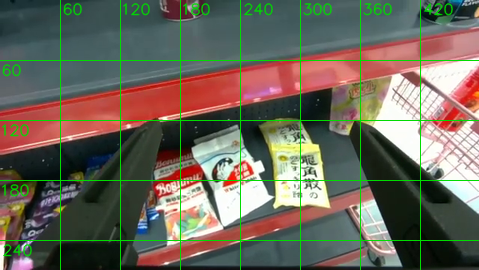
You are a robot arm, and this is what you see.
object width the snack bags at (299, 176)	12.2 cm.
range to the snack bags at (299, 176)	62.8 cm.
